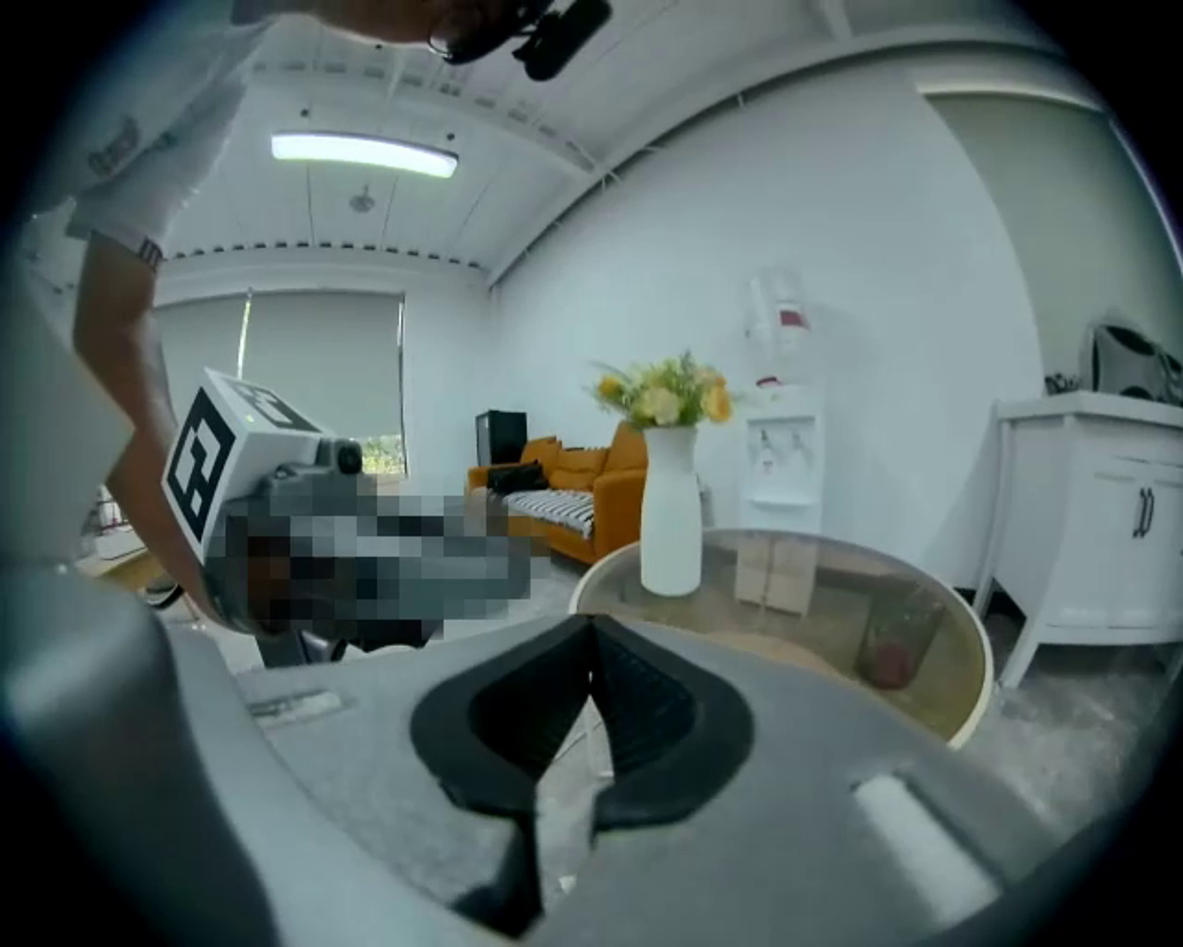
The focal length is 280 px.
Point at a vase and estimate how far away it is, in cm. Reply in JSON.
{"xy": [671, 507], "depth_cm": 38.0}
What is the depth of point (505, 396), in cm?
302.0
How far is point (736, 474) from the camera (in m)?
1.329
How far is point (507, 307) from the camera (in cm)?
285.9
